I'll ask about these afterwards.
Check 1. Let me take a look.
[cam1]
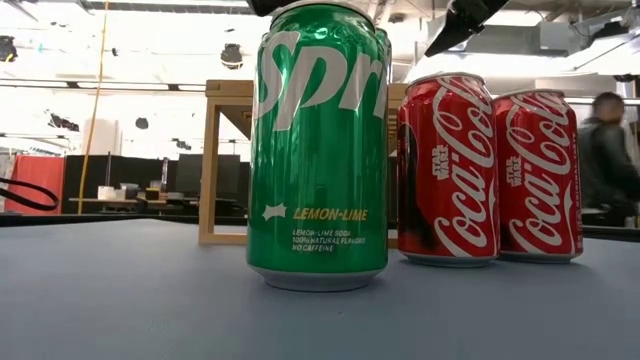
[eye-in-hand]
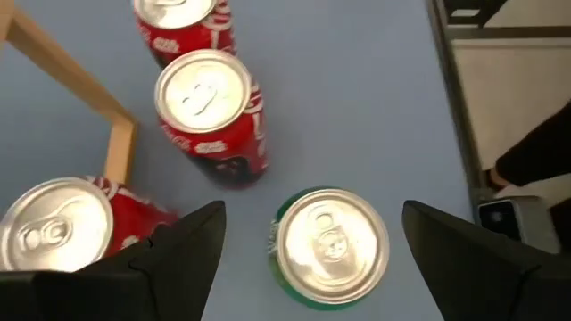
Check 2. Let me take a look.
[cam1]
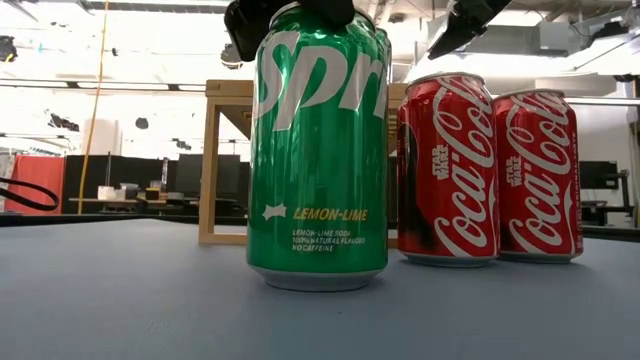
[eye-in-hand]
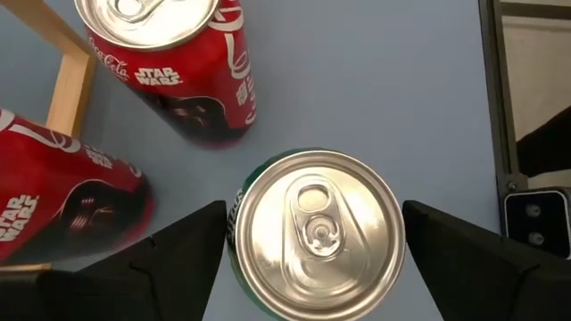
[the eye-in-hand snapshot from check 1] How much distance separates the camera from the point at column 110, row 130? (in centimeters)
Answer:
29.8 centimeters
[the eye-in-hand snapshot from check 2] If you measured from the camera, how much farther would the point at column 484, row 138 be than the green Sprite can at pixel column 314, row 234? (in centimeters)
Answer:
14.2 centimeters
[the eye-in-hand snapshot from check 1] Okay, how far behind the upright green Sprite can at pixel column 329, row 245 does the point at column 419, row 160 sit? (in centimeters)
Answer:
14.5 centimeters
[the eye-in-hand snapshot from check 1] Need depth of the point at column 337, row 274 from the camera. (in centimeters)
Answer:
13.4 centimeters
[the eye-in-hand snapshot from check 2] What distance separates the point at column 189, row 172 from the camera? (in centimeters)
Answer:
21.4 centimeters
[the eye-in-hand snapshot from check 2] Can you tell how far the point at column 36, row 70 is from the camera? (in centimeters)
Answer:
23.6 centimeters
